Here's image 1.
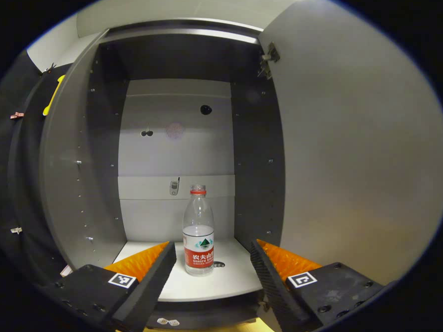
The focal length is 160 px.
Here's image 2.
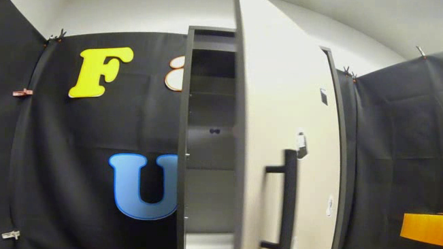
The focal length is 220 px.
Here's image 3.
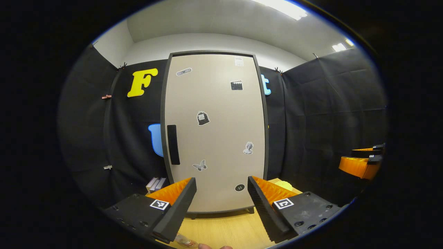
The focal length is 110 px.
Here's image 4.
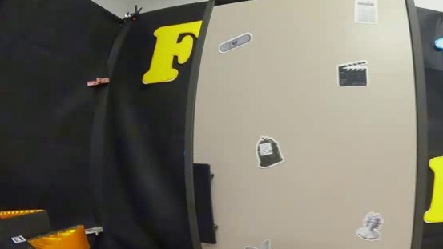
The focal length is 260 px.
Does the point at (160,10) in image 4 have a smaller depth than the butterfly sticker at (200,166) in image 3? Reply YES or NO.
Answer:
NO.
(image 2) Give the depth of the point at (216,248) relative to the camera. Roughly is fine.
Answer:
Approximately 475 millimetres.
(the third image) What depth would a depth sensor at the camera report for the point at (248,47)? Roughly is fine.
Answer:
Approximately 993 millimetres.
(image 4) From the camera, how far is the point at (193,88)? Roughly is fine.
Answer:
Approximately 419 millimetres.
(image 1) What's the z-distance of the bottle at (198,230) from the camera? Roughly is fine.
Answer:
Approximately 269 millimetres.
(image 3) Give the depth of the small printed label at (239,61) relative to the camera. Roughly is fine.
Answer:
Approximately 387 millimetres.
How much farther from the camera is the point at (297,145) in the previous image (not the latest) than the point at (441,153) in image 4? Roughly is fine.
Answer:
284 millimetres.
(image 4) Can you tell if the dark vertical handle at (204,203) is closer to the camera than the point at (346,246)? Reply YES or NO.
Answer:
NO.
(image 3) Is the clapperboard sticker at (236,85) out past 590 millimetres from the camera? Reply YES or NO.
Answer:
NO.
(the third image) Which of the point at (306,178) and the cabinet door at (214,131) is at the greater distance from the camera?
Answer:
The point at (306,178).
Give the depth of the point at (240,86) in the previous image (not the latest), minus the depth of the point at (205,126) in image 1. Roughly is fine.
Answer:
-104 millimetres.
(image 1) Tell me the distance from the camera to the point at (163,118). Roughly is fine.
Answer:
Approximately 448 millimetres.
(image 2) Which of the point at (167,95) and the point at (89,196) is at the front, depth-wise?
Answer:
The point at (89,196).
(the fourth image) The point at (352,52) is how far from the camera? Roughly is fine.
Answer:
Approximately 310 millimetres.
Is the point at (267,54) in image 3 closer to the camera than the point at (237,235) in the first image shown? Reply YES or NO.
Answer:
NO.
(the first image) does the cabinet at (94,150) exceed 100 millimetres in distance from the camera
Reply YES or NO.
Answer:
YES.
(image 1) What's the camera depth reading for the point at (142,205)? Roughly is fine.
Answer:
Approximately 412 millimetres.
